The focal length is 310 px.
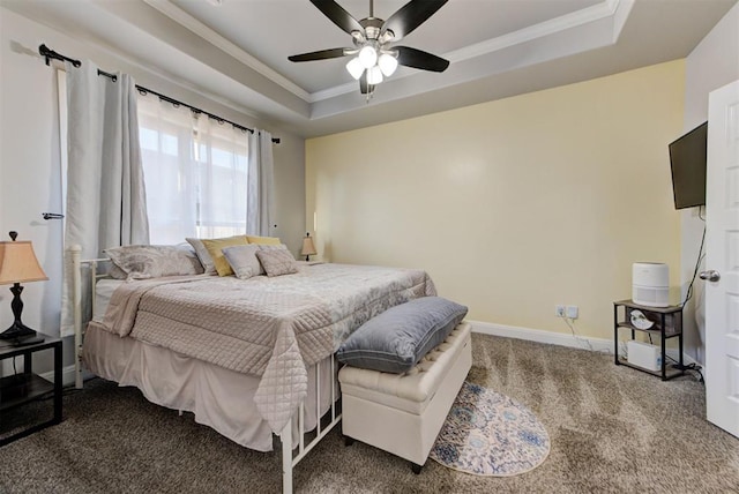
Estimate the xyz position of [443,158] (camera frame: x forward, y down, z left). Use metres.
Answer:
(3.70, -1.07, -0.90)

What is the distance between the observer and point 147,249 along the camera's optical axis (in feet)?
7.96

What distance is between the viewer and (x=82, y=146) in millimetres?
2273

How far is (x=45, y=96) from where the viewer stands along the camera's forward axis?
86.6 inches

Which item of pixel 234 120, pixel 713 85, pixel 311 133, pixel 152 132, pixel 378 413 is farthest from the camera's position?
pixel 311 133

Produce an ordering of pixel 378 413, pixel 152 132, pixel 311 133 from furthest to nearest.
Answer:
pixel 311 133, pixel 152 132, pixel 378 413

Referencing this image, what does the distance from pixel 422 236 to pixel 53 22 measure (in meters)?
3.66

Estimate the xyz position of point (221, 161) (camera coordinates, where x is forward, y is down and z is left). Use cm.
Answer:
(342, -96, 165)

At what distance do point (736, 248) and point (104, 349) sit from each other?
390cm

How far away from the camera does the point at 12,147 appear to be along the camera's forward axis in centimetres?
205

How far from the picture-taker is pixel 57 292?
2.27m

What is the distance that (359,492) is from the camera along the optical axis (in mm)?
1328

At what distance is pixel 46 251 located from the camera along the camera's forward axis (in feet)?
7.27

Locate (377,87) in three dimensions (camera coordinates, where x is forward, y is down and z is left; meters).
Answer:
(3.41, -1.78, -0.08)

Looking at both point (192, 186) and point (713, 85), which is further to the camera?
point (192, 186)

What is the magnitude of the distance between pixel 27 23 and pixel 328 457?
3404 millimetres

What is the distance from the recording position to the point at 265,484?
1.37 metres

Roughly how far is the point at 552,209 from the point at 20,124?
439 centimetres

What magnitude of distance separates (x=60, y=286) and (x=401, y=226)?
3275mm

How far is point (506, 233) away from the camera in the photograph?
3.37 m

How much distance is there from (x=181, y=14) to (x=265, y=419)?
300 cm

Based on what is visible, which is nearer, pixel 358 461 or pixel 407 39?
pixel 358 461

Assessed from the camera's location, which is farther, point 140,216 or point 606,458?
point 140,216
